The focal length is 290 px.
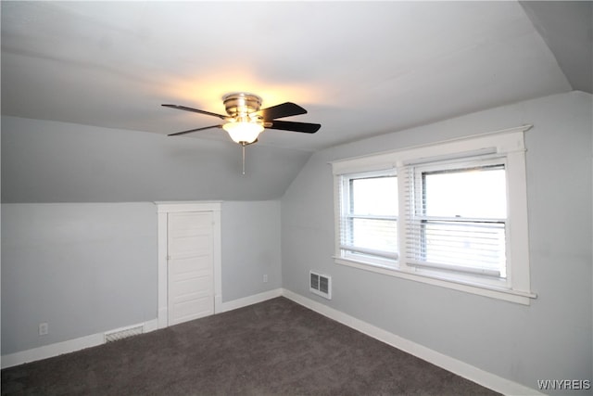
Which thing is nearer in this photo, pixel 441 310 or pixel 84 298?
pixel 441 310

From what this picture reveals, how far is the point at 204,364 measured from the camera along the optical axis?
2895 millimetres

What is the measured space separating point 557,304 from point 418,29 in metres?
2.24

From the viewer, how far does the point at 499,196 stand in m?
2.45

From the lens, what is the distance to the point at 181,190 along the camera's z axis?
3.79m

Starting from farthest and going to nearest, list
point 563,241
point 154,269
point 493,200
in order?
point 154,269
point 493,200
point 563,241

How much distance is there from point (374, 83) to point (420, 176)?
1.49 metres

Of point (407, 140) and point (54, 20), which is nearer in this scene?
point (54, 20)

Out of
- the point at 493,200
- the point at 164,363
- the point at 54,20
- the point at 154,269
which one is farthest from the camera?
the point at 154,269

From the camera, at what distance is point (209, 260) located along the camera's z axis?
4.23 m

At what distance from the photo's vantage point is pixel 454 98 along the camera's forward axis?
84.6 inches

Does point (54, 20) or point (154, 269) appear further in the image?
point (154, 269)

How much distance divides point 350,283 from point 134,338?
273 cm

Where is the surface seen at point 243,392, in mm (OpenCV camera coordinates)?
(-461, 1683, 2475)

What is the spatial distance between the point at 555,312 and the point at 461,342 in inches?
31.1

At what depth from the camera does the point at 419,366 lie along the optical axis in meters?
2.75

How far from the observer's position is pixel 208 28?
1.22 meters

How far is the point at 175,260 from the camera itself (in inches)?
155

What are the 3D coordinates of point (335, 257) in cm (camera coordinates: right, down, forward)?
(53, 80, 386)

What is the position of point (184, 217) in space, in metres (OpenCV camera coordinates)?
(-1.57, 0.27, 4.02)

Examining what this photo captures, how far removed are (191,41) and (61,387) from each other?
10.5 ft

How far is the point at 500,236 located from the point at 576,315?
70 cm

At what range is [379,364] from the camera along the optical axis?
2.82 m
